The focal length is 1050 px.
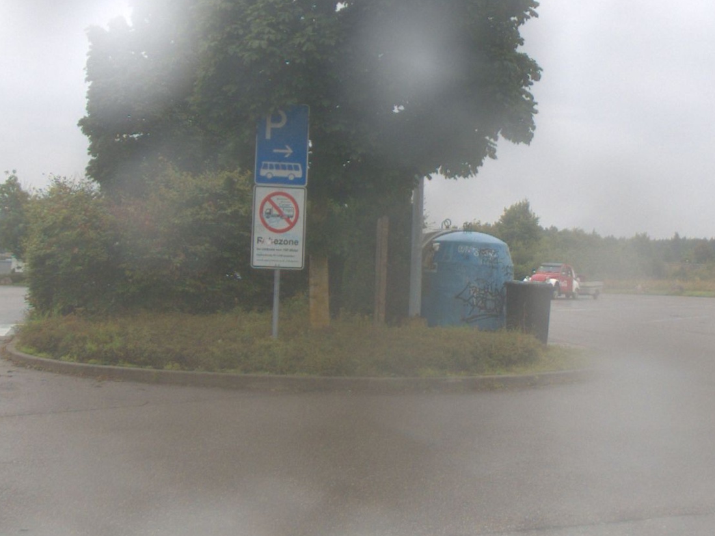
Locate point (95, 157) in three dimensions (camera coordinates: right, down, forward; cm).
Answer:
(-565, -227, 2274)

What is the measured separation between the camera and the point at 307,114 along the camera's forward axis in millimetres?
11952

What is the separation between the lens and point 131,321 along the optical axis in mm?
13729

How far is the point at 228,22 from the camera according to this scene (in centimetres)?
1165

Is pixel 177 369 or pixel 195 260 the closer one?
pixel 177 369

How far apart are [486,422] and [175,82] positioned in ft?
47.5

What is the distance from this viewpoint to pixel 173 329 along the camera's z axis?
41.8 ft

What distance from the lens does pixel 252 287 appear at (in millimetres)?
17097

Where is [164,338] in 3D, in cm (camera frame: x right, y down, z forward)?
(-220, 77, 1210)

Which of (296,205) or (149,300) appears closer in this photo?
(296,205)

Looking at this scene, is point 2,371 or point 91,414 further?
point 2,371

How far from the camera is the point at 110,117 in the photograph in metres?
21.5

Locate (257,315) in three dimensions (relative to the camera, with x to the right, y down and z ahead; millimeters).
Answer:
(-1471, 653, 15463)

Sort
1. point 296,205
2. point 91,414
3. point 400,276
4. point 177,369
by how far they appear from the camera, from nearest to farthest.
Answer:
point 91,414 → point 177,369 → point 296,205 → point 400,276

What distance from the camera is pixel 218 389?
10886 mm

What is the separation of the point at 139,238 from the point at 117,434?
878 centimetres

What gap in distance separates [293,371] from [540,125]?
155 inches

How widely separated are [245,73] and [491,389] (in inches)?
169

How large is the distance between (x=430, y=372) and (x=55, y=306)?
6.59m

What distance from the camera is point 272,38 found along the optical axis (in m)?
11.4

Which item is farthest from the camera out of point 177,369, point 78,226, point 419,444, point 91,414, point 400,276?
point 400,276

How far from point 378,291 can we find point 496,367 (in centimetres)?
467

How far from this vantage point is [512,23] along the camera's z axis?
13.7m
